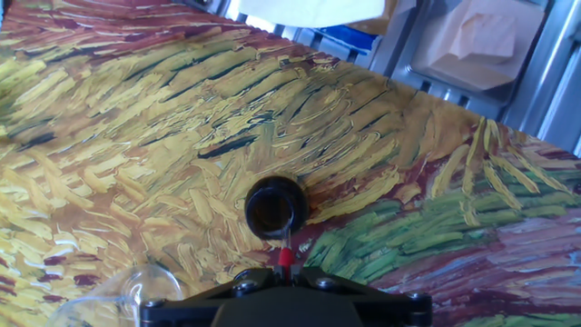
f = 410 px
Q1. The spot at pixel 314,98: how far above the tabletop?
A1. Its height is 0.0 cm.

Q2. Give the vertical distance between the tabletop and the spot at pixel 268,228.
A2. Its height is 9.8 cm.

